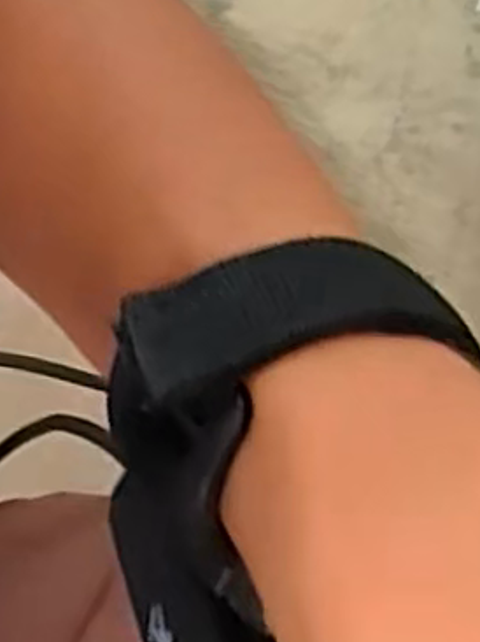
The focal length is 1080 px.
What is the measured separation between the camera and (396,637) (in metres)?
0.153

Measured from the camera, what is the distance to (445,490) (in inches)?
6.51

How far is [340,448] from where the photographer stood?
170 mm

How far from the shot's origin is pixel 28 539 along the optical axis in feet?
1.139

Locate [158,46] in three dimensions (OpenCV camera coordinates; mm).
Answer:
(-19, -62, 239)

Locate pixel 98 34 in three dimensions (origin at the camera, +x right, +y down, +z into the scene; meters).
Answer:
(-0.032, -0.064, 0.239)

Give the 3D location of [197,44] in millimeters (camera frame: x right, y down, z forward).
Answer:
(-10, -63, 244)

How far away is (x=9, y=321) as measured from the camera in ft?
2.502

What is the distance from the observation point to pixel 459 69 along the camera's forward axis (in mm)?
832

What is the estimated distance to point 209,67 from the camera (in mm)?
236

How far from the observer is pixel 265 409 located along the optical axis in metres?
0.178

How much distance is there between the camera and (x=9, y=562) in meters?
0.338
